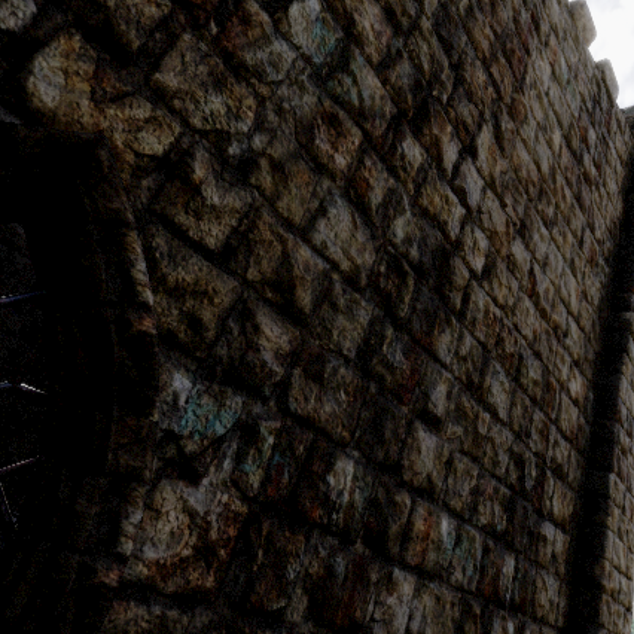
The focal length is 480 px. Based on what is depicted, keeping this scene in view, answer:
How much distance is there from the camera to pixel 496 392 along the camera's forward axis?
4.32m

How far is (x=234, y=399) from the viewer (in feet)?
8.19

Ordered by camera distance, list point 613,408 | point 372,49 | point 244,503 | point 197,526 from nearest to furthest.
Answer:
point 197,526
point 244,503
point 372,49
point 613,408

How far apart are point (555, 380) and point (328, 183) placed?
3862mm

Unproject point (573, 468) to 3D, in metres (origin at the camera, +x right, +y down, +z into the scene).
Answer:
(3.06, 1.79, 5.51)

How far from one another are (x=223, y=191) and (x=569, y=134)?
5.30 meters

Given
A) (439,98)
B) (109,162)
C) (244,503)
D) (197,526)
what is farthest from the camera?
(439,98)

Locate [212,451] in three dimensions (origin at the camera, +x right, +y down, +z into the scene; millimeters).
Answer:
(-504, 651, 2406)

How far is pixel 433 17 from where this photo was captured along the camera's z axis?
3.80 m

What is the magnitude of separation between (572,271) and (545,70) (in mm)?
2452

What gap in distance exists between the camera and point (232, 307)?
250 cm

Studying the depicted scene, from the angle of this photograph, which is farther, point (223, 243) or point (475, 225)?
point (475, 225)

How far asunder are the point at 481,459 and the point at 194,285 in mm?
2998

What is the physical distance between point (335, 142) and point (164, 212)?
1290 millimetres

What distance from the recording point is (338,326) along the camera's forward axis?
301cm

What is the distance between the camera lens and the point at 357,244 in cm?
315

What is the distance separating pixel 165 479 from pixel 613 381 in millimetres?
6082

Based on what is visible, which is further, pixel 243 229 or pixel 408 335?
pixel 408 335

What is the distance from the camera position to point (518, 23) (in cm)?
492

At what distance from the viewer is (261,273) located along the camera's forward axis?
8.60 ft

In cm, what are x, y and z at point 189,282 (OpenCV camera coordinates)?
(-60, -17, 234)

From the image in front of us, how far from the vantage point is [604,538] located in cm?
535
